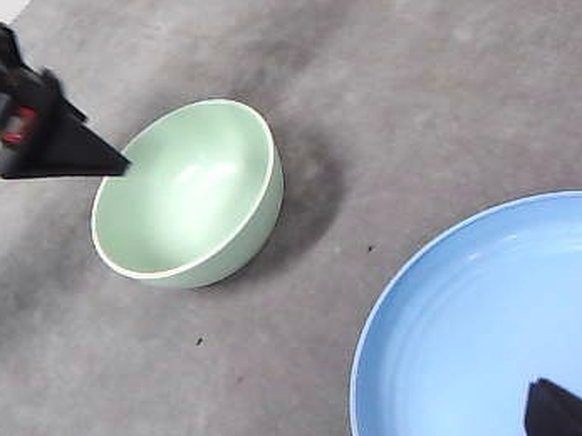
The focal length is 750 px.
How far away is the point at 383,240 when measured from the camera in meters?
0.455

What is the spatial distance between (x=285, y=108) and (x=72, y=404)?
256mm

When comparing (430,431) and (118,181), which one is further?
(118,181)

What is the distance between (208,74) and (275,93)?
0.257 feet

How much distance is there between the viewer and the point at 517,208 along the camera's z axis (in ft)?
1.315

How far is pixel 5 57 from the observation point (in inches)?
16.95

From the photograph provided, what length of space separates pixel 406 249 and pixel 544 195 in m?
0.084

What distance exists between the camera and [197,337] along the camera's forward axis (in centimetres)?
47.6

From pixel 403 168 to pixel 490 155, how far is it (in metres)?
0.053

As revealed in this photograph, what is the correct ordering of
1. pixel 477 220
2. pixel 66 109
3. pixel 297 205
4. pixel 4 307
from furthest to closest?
pixel 4 307 → pixel 297 205 → pixel 66 109 → pixel 477 220

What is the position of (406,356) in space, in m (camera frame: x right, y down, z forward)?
(0.060, 0.072, 0.395)

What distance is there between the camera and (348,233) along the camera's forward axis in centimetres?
46.9

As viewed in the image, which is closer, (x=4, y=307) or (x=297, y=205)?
(x=297, y=205)

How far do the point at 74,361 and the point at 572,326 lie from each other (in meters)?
0.318

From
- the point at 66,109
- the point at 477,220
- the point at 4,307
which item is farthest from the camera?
the point at 4,307

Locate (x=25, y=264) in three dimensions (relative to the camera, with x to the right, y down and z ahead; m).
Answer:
(-0.210, 0.037, 0.589)

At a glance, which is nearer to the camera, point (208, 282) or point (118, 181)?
point (208, 282)

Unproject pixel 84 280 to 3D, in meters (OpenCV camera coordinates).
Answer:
(-0.152, 0.046, 0.549)

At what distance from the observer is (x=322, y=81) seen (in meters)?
0.555

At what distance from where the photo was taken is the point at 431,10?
0.545 m

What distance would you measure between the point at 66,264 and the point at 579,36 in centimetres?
38.8

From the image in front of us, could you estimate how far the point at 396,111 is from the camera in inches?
19.98

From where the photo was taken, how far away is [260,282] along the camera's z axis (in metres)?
0.478
